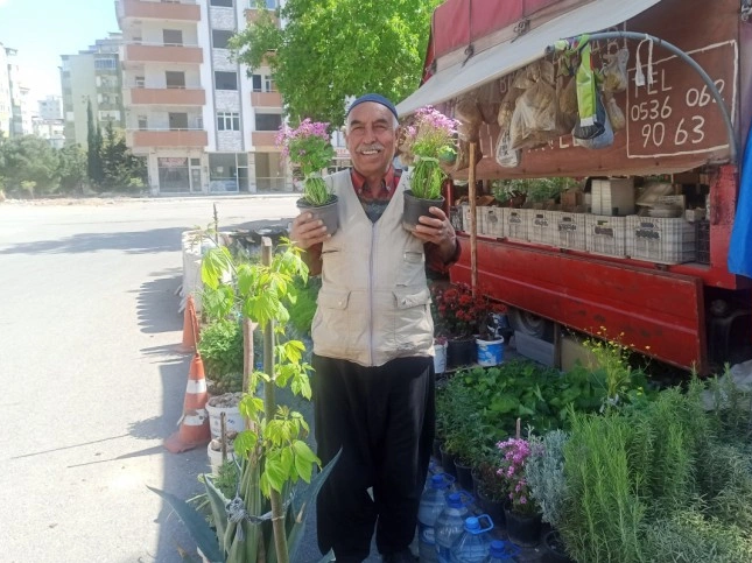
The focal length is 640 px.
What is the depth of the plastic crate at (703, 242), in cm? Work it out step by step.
Edges: (702, 220), (702, 264)
Real span ~ 31.6 cm
Span in pixels = 264 - 220 = 44 px
Depth = focal length * real span / span in pixels = 640 * 31.6 / 44 = 459.6 cm
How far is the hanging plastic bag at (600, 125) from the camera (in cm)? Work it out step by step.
Edges: (598, 93), (598, 149)
Real span ~ 38.2 cm
Span in pixels = 149 - 93 = 56 px
Depth = focal length * real span / span in pixels = 640 * 38.2 / 56 = 436.6 cm
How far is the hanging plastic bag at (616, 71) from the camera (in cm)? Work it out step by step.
Edges: (617, 49), (616, 92)
Real span ~ 30.3 cm
Span in pixels = sqrt((617 - 616)**2 + (92 - 49)**2) = 43 px
Depth = focal length * real span / span in pixels = 640 * 30.3 / 43 = 451.0 cm
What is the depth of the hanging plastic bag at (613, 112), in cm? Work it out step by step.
Edges: (608, 92), (621, 129)
Real span ~ 29.2 cm
Span in pixels = sqrt((621 - 608)**2 + (129 - 92)**2) = 39 px
Depth = focal length * real span / span in pixels = 640 * 29.2 / 39 = 479.2 cm
